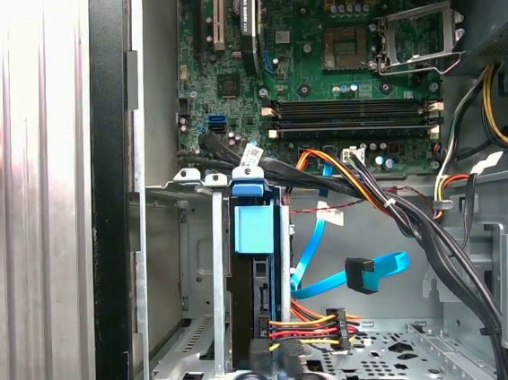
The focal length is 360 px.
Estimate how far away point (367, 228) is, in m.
0.35
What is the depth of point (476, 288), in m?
0.23
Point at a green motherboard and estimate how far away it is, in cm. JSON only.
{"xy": [317, 42], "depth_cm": 33.2}
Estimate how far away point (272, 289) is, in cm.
20.7
